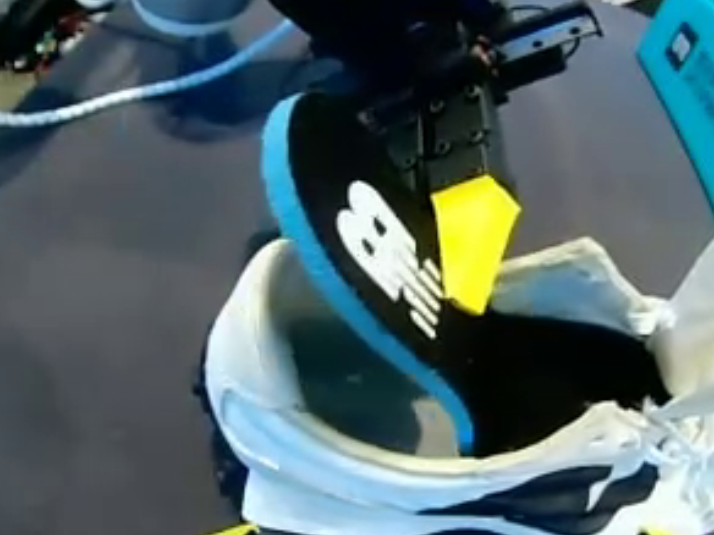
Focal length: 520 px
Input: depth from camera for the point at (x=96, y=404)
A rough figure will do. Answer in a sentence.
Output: From the lens, the point at (x=96, y=404) is about 23 centimetres away.
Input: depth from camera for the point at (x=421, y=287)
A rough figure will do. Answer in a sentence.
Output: From the lens, the point at (x=421, y=287) is about 14 centimetres away.
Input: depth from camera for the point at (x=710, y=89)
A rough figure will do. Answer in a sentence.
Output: From the lens, the point at (x=710, y=89) is about 41 centimetres away.
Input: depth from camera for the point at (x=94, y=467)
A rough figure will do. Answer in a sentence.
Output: From the lens, the point at (x=94, y=467) is about 21 centimetres away.
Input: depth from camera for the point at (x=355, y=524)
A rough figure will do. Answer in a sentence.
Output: From the lens, the point at (x=355, y=524) is about 20 centimetres away.
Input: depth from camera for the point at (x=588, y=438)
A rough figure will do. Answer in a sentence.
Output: From the lens, the point at (x=588, y=438) is about 14 centimetres away.
